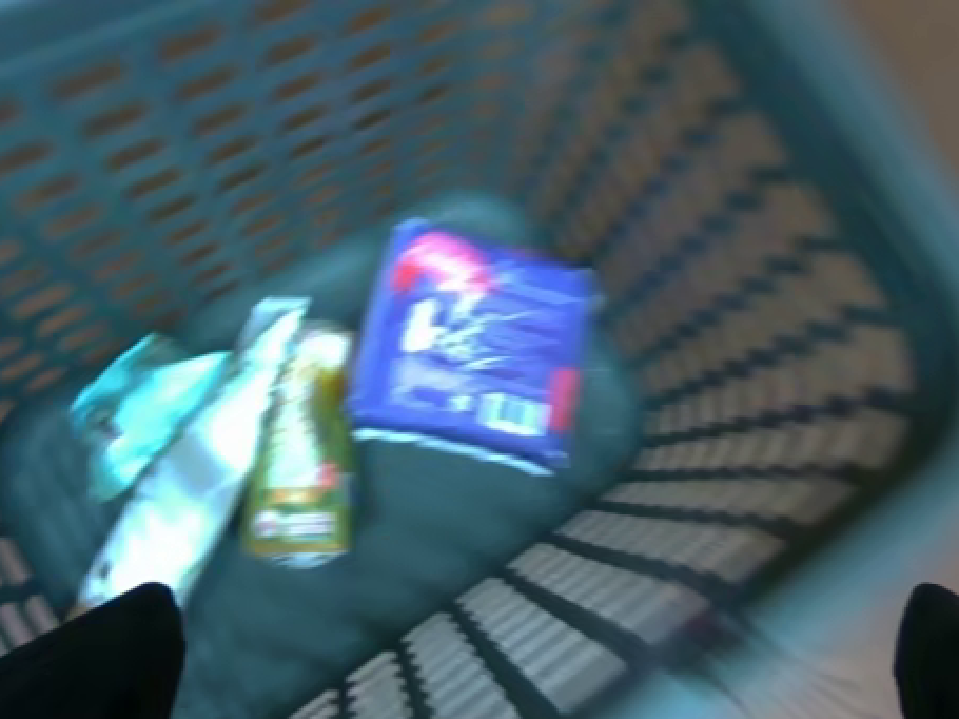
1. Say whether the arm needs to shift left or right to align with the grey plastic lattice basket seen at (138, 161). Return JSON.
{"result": "left"}
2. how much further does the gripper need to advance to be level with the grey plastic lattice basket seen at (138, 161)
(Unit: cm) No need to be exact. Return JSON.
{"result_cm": 22}
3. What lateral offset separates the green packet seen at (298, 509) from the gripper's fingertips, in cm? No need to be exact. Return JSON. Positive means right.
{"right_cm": -12}
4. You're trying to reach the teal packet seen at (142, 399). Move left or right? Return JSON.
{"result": "left"}
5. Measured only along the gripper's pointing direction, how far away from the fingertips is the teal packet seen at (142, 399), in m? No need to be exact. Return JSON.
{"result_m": 0.21}
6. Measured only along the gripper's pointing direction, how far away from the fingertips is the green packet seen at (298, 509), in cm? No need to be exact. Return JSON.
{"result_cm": 23}
